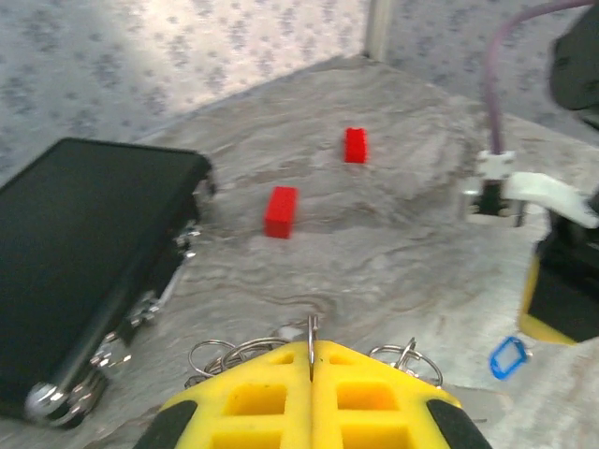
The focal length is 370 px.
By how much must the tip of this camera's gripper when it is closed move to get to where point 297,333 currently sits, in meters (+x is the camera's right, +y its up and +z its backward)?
(-0.008, -0.068, -0.255)

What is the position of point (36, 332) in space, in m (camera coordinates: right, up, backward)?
(-0.199, -0.080, -0.269)

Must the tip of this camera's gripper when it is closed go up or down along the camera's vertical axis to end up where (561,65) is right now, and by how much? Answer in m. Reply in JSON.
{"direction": "up", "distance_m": 0.115}

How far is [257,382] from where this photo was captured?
0.072 meters

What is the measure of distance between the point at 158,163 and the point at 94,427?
0.870ft

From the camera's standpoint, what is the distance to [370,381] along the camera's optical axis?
0.233ft

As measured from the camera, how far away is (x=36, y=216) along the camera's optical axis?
13.97 inches

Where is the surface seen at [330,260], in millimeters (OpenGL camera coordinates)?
(30, -39, -411)

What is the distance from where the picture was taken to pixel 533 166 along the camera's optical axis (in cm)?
54.6

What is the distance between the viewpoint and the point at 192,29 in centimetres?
57.8

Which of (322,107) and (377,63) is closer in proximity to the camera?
(322,107)

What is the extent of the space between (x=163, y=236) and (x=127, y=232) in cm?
3.2

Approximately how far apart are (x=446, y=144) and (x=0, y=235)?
581 millimetres

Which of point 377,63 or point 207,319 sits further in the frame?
point 377,63

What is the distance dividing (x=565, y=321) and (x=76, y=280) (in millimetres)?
368

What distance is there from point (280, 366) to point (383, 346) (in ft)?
0.940

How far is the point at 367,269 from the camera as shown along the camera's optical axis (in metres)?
0.403

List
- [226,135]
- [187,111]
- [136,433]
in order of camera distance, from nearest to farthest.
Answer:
[136,433]
[226,135]
[187,111]

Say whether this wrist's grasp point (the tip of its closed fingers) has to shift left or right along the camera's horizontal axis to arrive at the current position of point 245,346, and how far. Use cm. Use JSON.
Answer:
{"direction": "left", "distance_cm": 5.5}

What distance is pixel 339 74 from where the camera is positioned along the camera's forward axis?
2.494 ft

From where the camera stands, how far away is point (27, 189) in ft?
1.258

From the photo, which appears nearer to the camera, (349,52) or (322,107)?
(322,107)

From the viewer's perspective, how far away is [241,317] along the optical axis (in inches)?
14.10

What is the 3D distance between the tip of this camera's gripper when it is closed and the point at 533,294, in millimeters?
216

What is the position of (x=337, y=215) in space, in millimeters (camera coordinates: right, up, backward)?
(42, 12, -462)

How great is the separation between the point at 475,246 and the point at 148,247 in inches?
14.06

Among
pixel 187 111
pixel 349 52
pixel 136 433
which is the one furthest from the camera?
pixel 349 52
